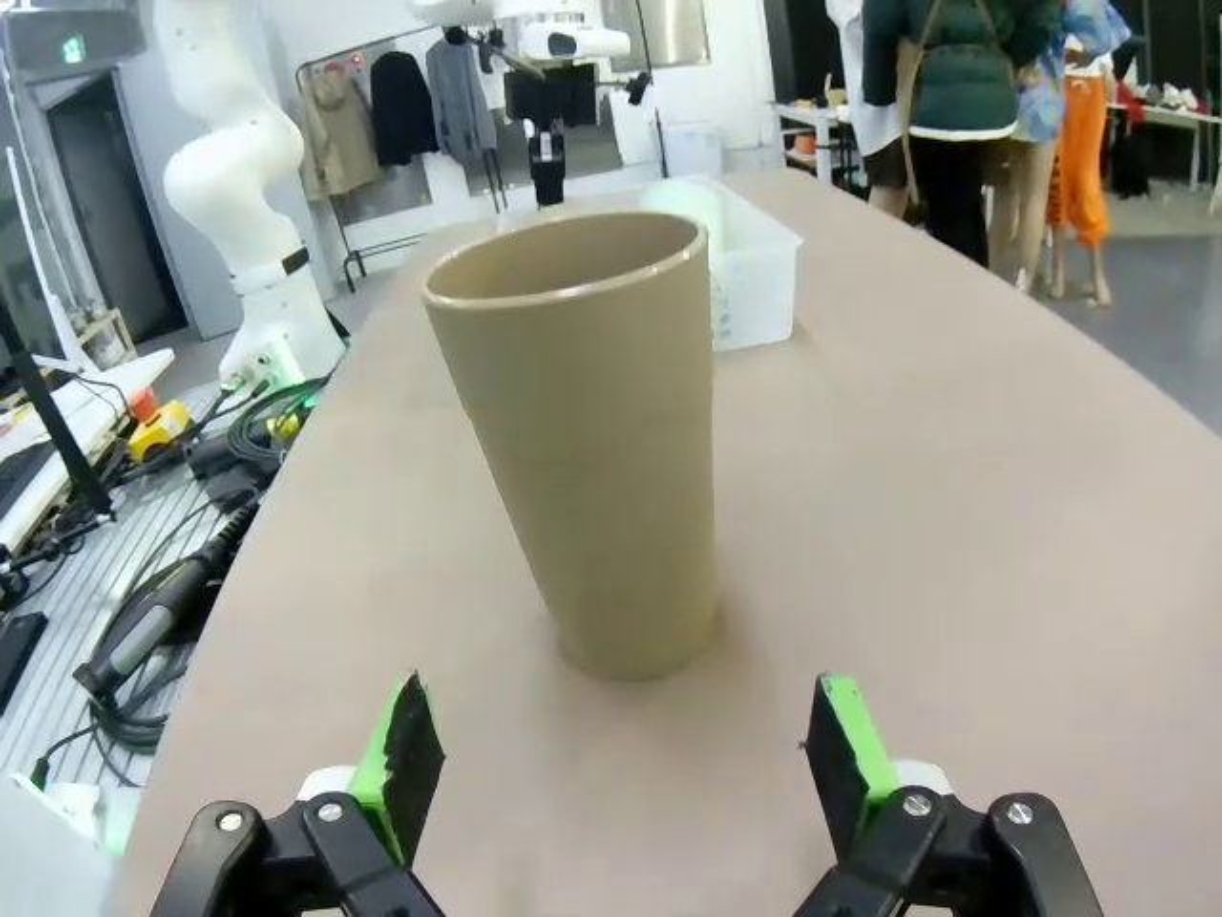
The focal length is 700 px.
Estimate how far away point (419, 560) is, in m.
0.34
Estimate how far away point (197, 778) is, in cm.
24.2
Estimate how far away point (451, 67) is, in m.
3.03
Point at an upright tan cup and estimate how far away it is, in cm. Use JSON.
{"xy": [583, 423], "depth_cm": 18.4}
